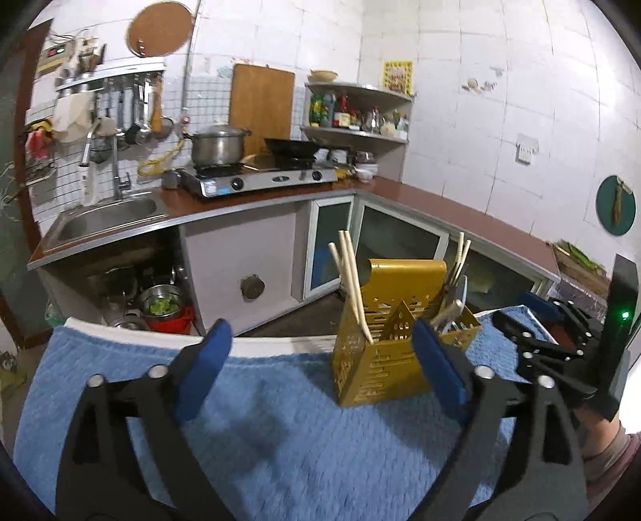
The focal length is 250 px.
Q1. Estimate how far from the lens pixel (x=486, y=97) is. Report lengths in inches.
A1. 40.0 in

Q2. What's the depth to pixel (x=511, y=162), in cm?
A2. 105.7 cm

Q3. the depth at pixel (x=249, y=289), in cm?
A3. 114.3 cm

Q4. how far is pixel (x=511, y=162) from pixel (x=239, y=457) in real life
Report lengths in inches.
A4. 65.9 in

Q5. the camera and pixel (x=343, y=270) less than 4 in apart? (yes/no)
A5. No

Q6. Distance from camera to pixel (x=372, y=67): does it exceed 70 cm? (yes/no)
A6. Yes

